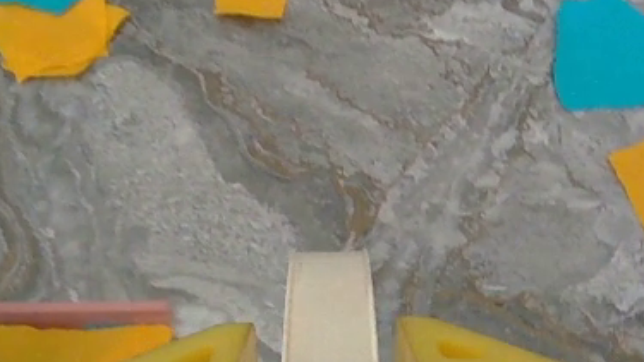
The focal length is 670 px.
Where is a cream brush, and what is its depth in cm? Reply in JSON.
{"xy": [328, 295], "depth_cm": 10.0}
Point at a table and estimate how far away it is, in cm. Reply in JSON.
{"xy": [452, 117], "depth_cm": 32.7}
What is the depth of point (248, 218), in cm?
30.3
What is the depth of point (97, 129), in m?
0.334
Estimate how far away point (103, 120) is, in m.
0.337
